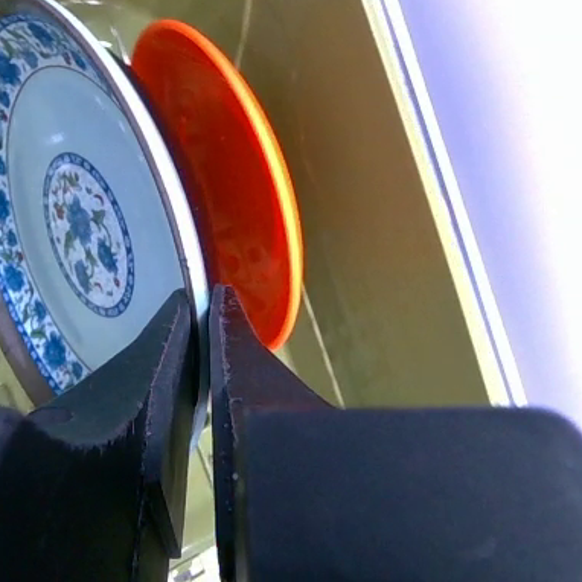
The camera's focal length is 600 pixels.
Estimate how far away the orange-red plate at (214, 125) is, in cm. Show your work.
Real span ≈ 12.7 cm
Opposite edges: (174, 21), (289, 334)
Span in the image = √((289 − 174)² + (334 − 21)²) = 333 px
Distance from the camera = focal length × real span ÷ span in the image = 600 × 12.7 ÷ 333 = 22.9 cm
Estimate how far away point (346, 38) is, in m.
0.228
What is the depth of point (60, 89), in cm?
17.6
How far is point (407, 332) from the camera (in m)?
0.258
